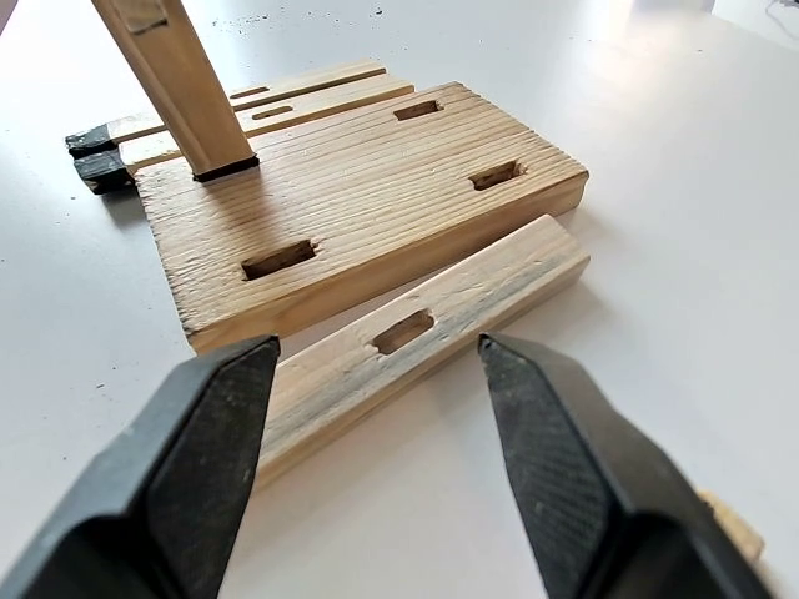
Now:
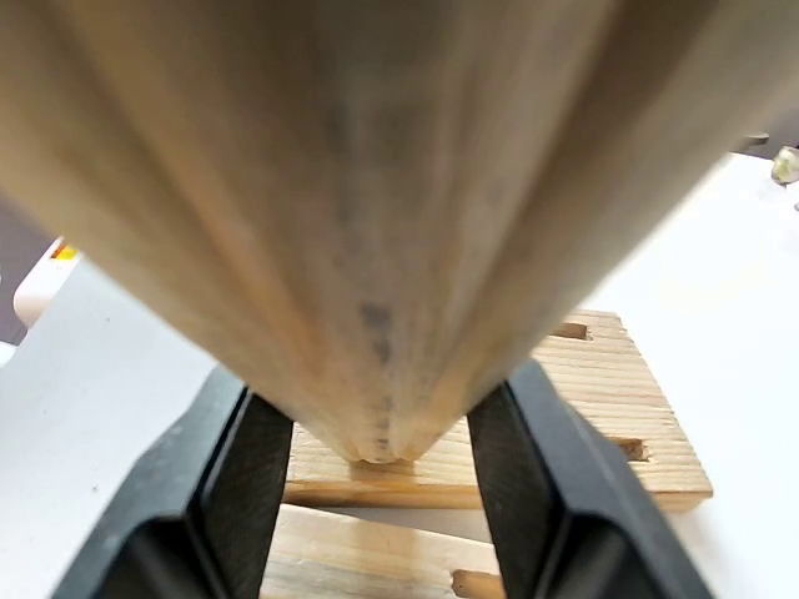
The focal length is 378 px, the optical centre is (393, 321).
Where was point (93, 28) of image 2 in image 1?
out of view
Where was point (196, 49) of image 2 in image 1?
out of view
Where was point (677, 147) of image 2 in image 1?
out of view
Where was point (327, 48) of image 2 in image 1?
out of view
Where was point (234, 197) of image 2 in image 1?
out of view
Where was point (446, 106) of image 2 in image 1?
out of view
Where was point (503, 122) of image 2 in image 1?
out of view
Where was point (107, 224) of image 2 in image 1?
out of view
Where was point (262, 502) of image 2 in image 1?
on the gripper
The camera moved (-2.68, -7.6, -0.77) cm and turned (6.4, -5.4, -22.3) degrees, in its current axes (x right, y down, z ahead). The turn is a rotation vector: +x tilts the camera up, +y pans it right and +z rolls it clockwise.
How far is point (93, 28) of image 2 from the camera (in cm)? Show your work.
Match in image 1: out of view, so can't triangulate
Depth by eye ~ 2.8 cm
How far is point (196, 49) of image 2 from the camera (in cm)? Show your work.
Match in image 1: out of view, so can't triangulate
Depth by eye ~ 2.9 cm
